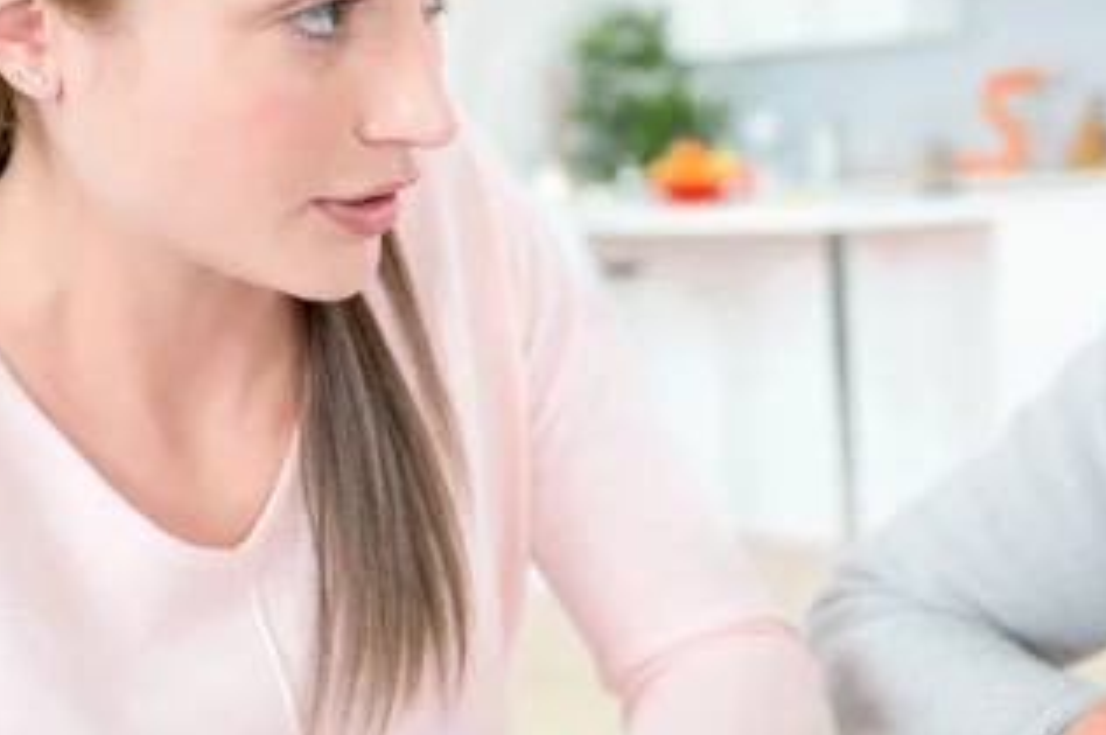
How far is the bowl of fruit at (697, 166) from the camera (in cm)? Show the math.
Opposite edges: (644, 173), (749, 173)
Actual size ≈ 30.8 cm
Size in the image = 749 - 644 = 105 px
Focal length ≈ 2190 px
Depth = focal length * actual size / size in the image = 2190 * 30.8 / 105 = 642.4 cm
